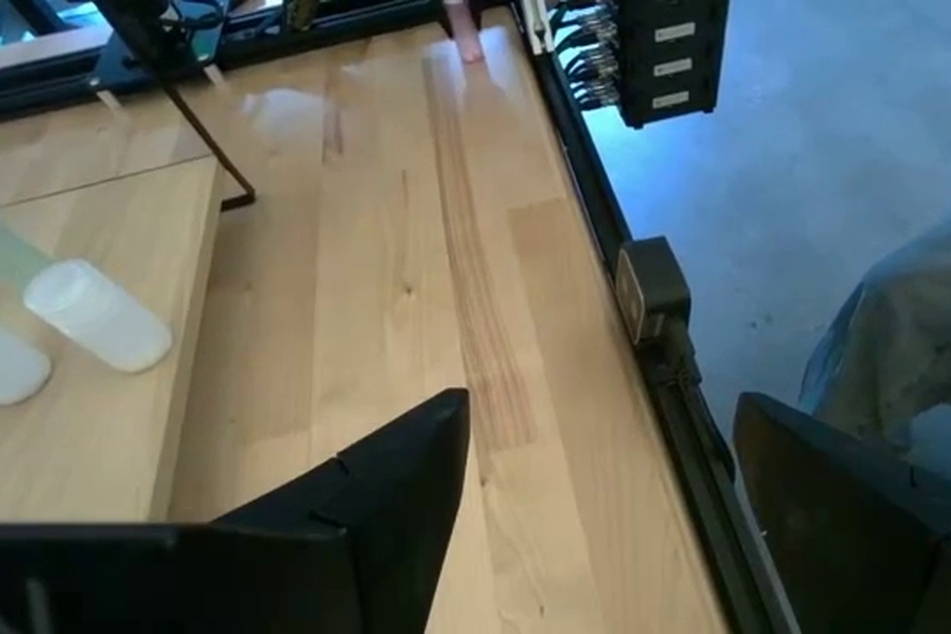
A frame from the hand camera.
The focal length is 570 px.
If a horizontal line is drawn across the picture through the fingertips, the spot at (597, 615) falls below it.
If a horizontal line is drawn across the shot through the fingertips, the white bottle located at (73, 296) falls above it.
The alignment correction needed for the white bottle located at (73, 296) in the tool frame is 24.6 centimetres left and 2.7 centimetres down.
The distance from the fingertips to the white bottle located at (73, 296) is 29.8 centimetres.
